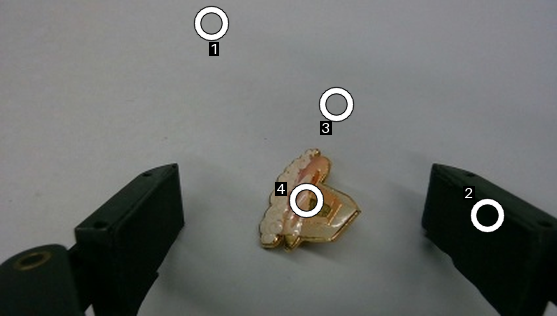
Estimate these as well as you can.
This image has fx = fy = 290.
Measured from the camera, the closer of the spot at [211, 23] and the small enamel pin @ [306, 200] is the small enamel pin @ [306, 200].
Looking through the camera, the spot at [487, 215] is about 6 cm away.
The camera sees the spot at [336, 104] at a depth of 12 cm.
